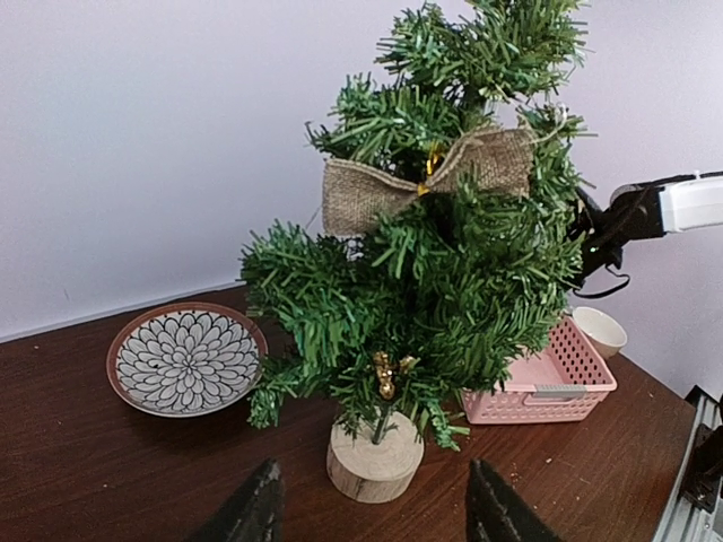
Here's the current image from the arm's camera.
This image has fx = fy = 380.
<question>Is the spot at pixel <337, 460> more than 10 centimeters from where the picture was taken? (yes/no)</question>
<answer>Yes</answer>
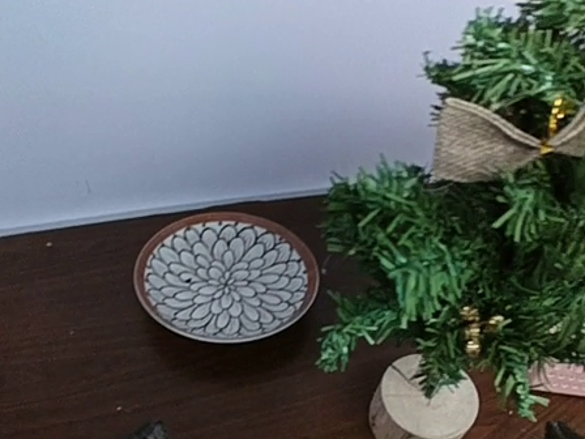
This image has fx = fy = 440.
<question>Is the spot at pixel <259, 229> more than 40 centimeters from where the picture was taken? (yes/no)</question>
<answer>Yes</answer>
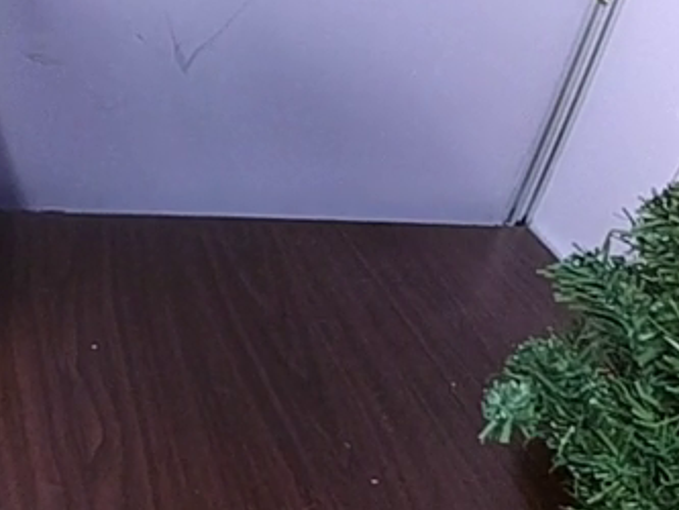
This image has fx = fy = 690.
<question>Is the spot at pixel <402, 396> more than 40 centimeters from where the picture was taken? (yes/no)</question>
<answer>Yes</answer>
